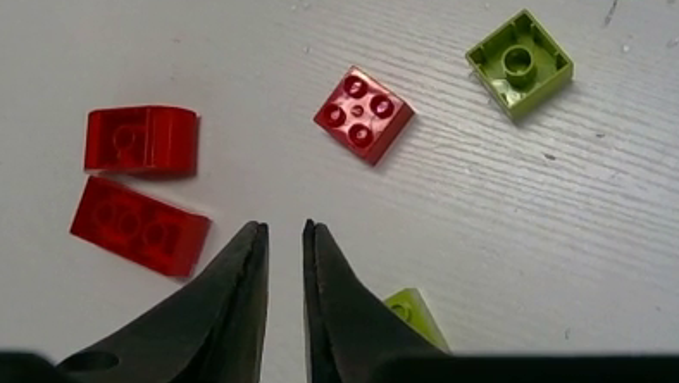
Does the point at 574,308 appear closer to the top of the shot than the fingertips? No.
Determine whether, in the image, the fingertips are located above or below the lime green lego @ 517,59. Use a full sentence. In the image, the fingertips are below the lime green lego @ 517,59.
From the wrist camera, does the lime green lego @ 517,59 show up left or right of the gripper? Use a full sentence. Relative to the end effector, the lime green lego @ 517,59 falls on the right.
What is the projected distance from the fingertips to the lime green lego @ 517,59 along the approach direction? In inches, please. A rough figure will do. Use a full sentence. Along the tool axis, the lime green lego @ 517,59 sits beyond the tool tip by 5 inches.
